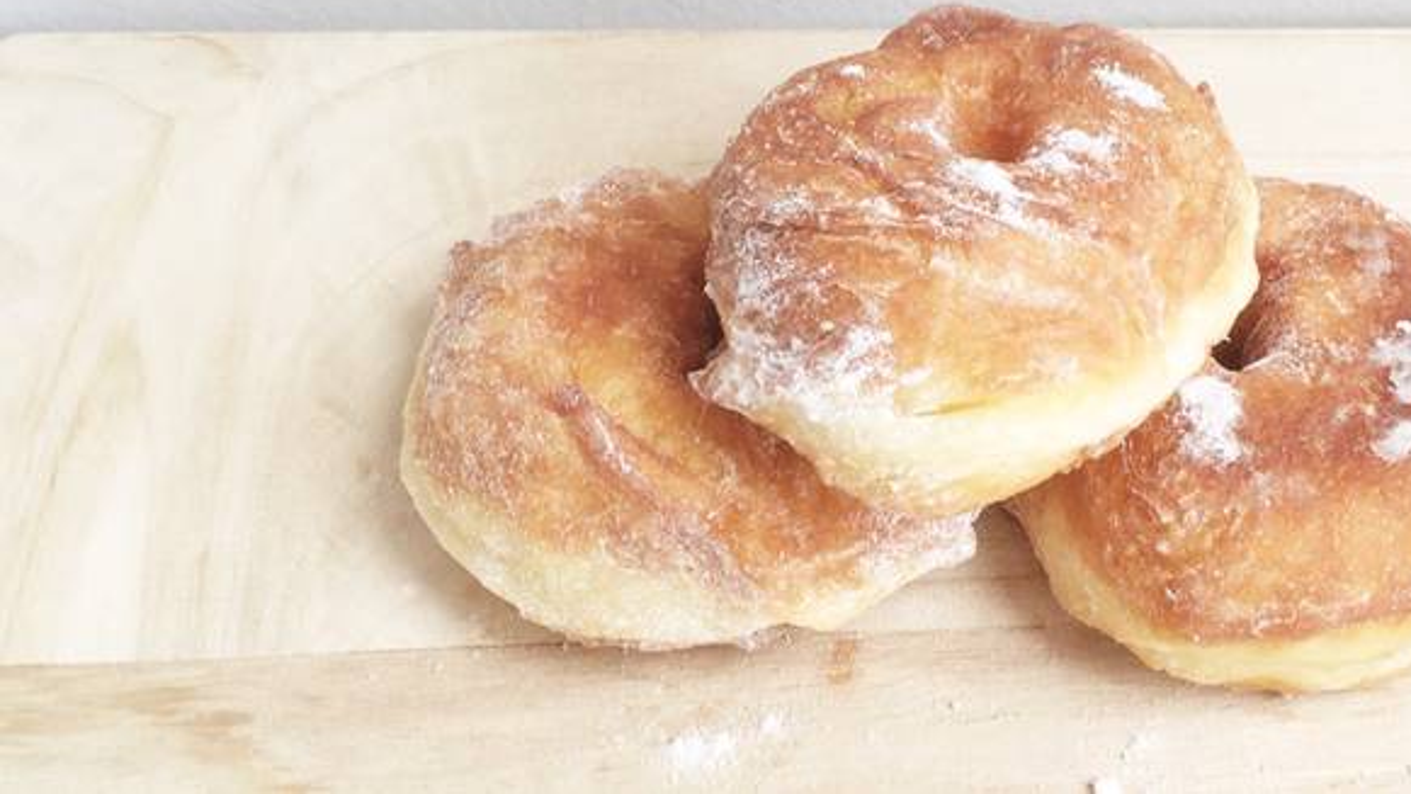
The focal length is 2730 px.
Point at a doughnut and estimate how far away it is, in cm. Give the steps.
Pixel: (627, 440)
Edges: (452, 265), (836, 625)
Span in pixels = sqrt((836 - 452)**2 + (625 - 265)**2) = 526 px
Actual span ~ 8.0 cm
Distance = focal length * actual span / span in pixels = 2730 * 8.0 / 526 = 41.5 cm
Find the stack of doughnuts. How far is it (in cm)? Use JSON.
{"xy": [994, 377], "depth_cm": 39.3}
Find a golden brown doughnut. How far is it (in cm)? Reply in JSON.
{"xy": [1324, 472], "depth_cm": 41.2}
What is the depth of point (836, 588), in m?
0.41
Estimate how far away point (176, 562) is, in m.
0.43
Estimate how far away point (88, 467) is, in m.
0.45
